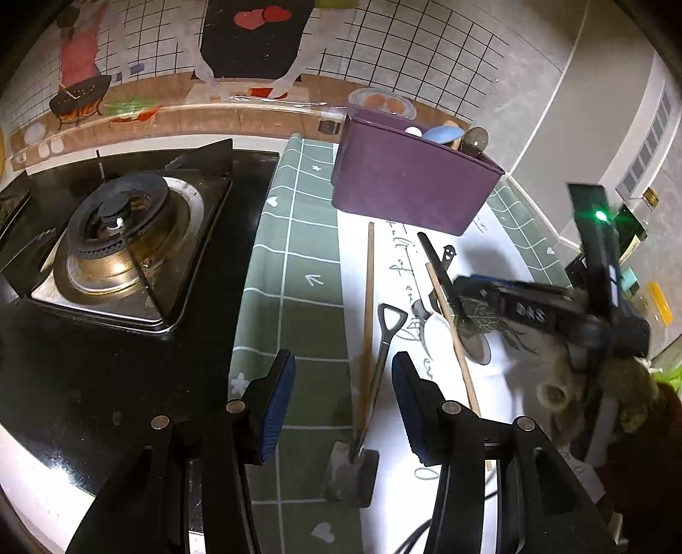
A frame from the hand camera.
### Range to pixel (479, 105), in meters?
Approx. 0.338 meters

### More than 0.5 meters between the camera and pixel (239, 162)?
No

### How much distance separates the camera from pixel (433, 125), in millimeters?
Approx. 380 millimeters

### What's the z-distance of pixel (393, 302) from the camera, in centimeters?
Approx. 22.6 centimeters

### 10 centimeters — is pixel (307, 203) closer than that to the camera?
No

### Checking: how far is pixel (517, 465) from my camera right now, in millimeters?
Approx. 48 millimeters

